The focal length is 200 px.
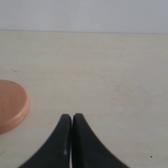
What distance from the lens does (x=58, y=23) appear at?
63.9cm

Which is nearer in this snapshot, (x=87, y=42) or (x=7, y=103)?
(x=7, y=103)

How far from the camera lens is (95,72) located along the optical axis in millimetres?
475

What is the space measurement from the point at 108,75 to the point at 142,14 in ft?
0.95

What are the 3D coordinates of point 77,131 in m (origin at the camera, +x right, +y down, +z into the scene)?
(-0.003, 0.022, 0.096)

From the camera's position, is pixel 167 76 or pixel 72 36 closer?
pixel 167 76

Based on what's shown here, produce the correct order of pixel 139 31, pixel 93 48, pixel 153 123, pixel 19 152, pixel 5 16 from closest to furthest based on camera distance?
pixel 19 152, pixel 153 123, pixel 93 48, pixel 5 16, pixel 139 31

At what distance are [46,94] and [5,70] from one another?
13.3cm

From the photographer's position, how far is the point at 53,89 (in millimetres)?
414

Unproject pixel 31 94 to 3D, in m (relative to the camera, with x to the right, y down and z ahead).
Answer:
(-0.105, 0.021, 0.398)

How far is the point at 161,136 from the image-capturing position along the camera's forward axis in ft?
1.10

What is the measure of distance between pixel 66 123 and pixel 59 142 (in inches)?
0.76

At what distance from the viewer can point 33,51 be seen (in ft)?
1.78

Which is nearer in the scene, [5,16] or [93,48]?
[93,48]

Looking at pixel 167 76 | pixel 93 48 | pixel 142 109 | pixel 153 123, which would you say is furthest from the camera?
pixel 93 48

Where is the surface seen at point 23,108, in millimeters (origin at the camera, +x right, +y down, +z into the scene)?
(-105, 42, 344)

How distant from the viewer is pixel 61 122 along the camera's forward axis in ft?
0.34

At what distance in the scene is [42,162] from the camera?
2.74 inches

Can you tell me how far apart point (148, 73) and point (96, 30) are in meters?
0.26

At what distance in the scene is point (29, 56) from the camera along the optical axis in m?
0.52

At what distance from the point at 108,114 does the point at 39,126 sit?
0.12 meters

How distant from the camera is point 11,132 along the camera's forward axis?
0.32m

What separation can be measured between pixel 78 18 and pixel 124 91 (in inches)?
12.72
